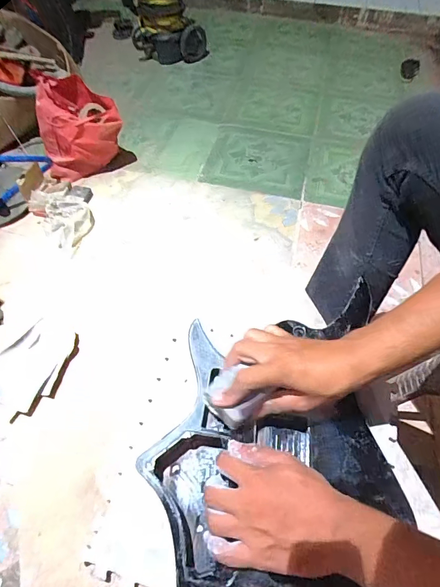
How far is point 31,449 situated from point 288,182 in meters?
1.185

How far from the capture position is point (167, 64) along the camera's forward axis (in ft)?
5.819

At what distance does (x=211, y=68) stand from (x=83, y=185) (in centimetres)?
102.3

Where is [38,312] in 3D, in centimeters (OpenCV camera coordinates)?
(-53.4, 5.5, 104.6)

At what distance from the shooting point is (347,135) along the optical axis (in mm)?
1430

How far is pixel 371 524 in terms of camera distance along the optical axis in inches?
11.37

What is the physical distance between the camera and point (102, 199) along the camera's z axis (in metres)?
1.236

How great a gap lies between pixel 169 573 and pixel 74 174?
4.122ft

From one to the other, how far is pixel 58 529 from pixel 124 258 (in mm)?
814

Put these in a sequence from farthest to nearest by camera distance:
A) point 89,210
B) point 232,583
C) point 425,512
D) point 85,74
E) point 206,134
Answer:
point 85,74 > point 206,134 > point 89,210 > point 425,512 > point 232,583

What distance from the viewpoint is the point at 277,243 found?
1146 mm

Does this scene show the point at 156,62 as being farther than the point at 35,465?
Yes

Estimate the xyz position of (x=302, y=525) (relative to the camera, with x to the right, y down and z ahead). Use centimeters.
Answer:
(7.4, 20.8, 31.9)

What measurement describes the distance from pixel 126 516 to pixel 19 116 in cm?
137.6

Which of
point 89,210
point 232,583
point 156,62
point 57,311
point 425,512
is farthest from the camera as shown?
point 156,62

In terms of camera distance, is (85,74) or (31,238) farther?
(85,74)

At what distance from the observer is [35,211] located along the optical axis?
3.780 ft

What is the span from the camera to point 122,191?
4.167 ft

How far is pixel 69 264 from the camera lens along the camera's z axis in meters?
1.113

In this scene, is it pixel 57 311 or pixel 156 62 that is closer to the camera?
pixel 57 311

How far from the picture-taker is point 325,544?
311 mm

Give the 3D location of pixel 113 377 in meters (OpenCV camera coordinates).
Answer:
(-0.143, 0.113, 0.479)

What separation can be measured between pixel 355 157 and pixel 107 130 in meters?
0.905
